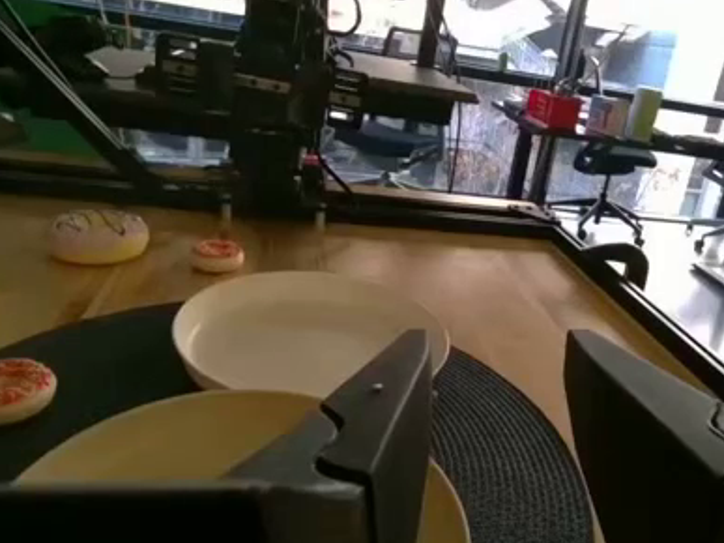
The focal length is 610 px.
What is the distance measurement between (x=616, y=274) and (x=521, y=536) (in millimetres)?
428

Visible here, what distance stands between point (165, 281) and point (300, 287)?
4.85 inches

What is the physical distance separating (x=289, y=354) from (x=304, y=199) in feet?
1.082

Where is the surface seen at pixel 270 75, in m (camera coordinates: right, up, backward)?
(-0.083, 0.182, -0.573)

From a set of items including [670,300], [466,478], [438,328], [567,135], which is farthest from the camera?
[670,300]

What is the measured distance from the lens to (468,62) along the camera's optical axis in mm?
3532

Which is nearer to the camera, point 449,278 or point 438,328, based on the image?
point 438,328

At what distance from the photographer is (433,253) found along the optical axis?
70.7 cm

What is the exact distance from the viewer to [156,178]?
747mm

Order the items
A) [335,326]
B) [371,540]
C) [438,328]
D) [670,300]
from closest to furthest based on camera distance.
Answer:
[371,540], [438,328], [335,326], [670,300]

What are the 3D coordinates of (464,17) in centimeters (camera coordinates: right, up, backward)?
(60.3, 148.7, -343.9)

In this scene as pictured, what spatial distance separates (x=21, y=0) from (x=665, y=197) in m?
3.948

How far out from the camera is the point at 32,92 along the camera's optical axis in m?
0.724

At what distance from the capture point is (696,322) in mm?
2797

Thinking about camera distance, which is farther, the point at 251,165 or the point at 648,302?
the point at 251,165

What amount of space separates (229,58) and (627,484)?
54.8 centimetres

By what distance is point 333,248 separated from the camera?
0.689m

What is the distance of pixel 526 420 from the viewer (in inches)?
16.33

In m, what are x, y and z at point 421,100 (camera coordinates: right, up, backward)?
(0.111, 0.313, -1.092)

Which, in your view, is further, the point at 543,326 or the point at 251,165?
the point at 251,165

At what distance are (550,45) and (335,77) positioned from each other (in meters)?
3.390

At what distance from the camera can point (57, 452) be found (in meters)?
0.305

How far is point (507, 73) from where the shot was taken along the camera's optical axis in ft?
11.706
